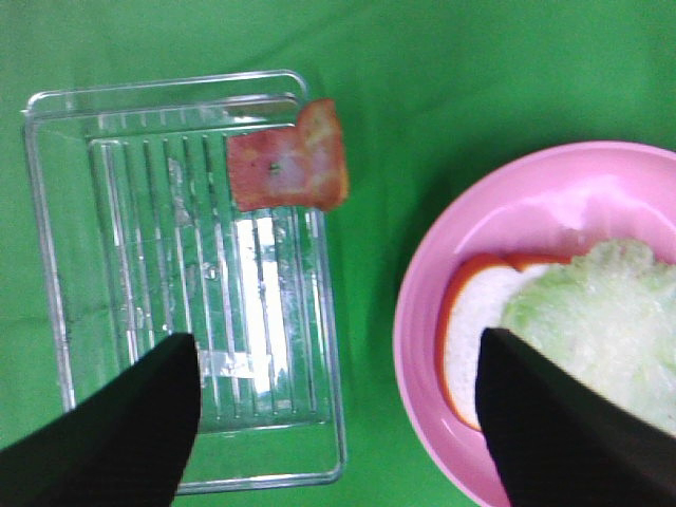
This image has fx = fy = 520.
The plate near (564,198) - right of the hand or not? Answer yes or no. yes
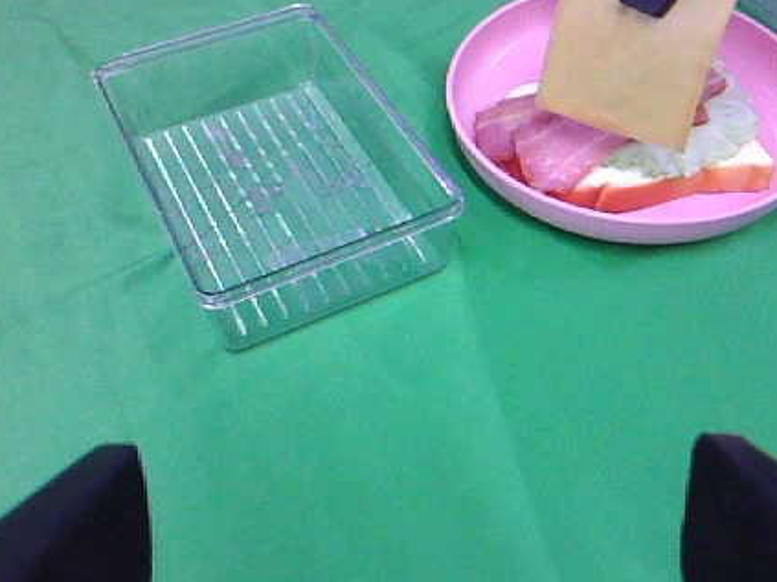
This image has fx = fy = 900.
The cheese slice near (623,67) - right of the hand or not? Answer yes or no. yes
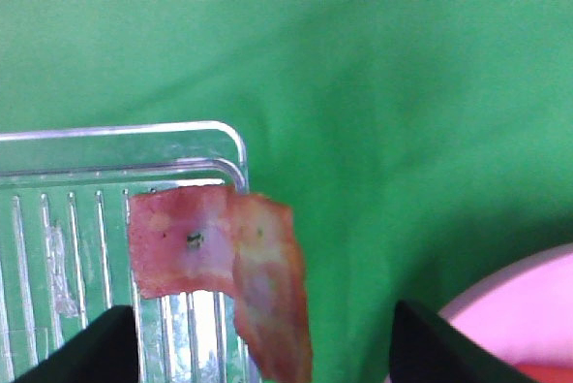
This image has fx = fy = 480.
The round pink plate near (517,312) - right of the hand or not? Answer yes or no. yes
